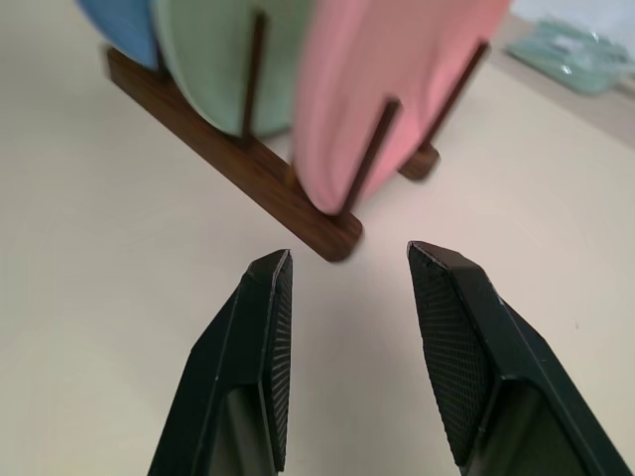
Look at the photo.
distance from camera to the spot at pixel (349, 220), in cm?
It's 21.5cm away.

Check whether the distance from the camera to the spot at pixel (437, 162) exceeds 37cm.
No.

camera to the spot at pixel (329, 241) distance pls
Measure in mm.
Maybe 210mm.

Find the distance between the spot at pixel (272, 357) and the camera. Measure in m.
The camera is 0.063m from the spot at pixel (272, 357).

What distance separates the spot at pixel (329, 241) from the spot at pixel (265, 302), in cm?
roughly 14.1cm

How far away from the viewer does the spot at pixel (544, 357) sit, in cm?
I'd estimate 6.1cm.

